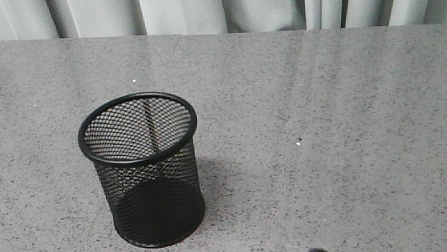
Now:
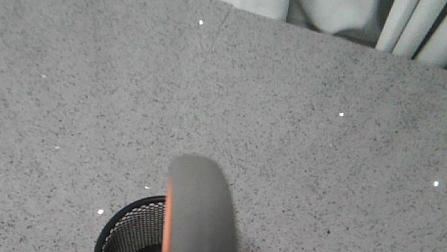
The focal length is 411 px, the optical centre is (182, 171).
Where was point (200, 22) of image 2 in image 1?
[158, 48]
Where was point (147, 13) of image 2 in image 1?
[114, 54]
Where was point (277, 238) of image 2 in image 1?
[255, 154]
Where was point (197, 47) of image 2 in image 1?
[158, 62]
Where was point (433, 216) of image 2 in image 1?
[391, 108]
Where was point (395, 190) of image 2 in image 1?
[350, 101]
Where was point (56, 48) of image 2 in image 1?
[43, 88]
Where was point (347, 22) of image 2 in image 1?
[277, 22]
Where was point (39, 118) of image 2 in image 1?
[34, 129]
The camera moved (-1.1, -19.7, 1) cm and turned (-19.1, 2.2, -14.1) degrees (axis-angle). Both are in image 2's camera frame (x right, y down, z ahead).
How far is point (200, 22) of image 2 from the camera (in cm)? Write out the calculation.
In image 1: (158, 48)
Lens distortion: small
Without the rotation = (158, 48) rotated by (19.1, -2.2, 14.1) degrees = (192, -129)
Disparity in y = -129 - 22 = -151 px
Pixels from centre = -129 - 171 = -300 px
Depth = (focal length * move down - pixels from centre * move ahead) / disparity = (411 * (-19.7) - (-300) * 1) / (-151) = (-8096.7 - (-300)) / (-151) = -7796.7 / (-151) = 51.6 cm
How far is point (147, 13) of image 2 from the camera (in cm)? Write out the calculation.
In image 1: (114, 54)
Lens distortion: small
Without the rotation = (114, 54) rotated by (19.1, -2.2, 14.1) degrees = (139, -136)
Disparity in y = -136 - 13 = -149 px
Pixels from centre = -136 - 171 = -307 px
Depth = (focal length * move down - pixels from centre * move ahead) / disparity = (411 * (-19.7) - (-307) * 1) / (-149) = (-8096.7 - (-307)) / (-149) = -7789.7 / (-149) = 52.3 cm
